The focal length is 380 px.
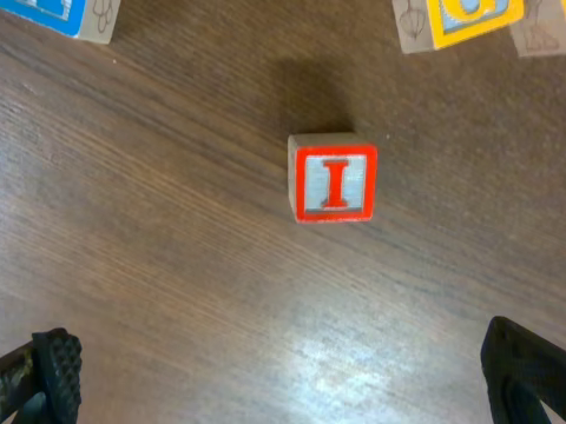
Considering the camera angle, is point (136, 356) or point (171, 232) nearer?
point (171, 232)

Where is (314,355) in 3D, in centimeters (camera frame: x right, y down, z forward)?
(1.7, 7.8, 20.7)

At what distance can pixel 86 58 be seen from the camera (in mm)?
151

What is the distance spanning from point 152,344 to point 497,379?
0.166 metres

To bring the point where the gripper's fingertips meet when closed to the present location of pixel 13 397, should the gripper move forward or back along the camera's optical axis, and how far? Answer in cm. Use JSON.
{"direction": "back", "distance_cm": 2.9}

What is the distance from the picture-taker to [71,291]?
0.185m

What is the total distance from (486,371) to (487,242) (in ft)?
0.390

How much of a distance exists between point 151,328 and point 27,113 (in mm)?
116

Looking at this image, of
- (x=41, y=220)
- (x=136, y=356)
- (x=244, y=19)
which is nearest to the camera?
(x=244, y=19)

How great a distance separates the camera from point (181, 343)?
0.200 metres

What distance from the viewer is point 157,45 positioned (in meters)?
0.151

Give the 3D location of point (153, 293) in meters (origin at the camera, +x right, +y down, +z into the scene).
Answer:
(-0.064, 0.041, 0.189)

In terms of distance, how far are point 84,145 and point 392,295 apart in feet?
0.533

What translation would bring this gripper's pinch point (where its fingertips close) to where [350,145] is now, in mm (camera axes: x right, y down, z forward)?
(29, -58, 44)

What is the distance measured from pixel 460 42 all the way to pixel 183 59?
0.114m

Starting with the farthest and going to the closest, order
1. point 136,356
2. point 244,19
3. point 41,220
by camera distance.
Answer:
point 136,356 > point 41,220 > point 244,19

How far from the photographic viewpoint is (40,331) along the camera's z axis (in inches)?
7.57

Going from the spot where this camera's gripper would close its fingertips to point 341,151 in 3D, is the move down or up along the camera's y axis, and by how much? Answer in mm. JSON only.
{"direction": "up", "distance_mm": 56}

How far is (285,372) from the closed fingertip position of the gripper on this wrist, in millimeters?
128

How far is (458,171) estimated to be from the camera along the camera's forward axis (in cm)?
17.8

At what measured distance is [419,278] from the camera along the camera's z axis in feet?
0.641

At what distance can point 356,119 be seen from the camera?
0.167 meters

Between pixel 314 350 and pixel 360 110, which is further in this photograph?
pixel 314 350

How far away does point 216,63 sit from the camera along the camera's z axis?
155mm

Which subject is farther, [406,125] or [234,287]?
[234,287]

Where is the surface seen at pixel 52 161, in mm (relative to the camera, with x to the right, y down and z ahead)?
(-101, -22, 163)

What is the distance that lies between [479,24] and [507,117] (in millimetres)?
59
